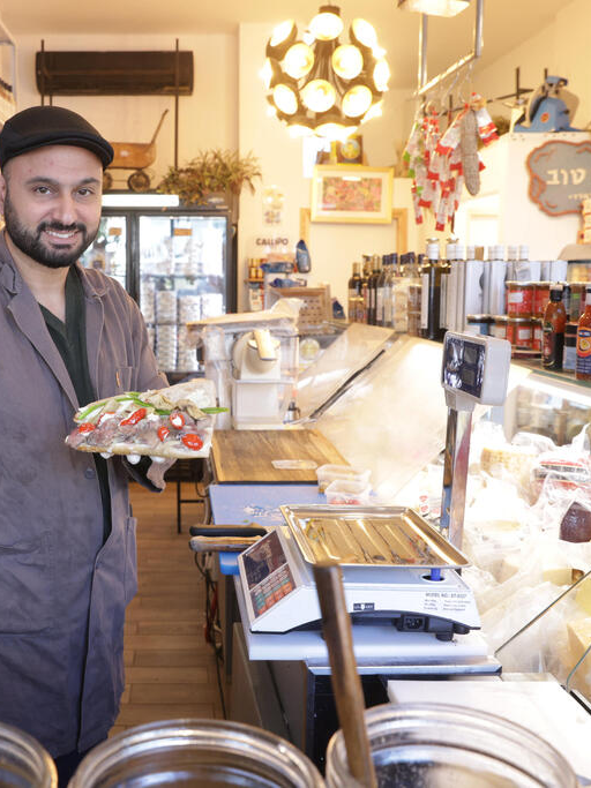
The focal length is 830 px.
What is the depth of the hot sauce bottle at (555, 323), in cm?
215.6
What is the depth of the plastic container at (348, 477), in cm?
263.7
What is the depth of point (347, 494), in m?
2.469
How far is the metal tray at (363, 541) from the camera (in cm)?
152.4
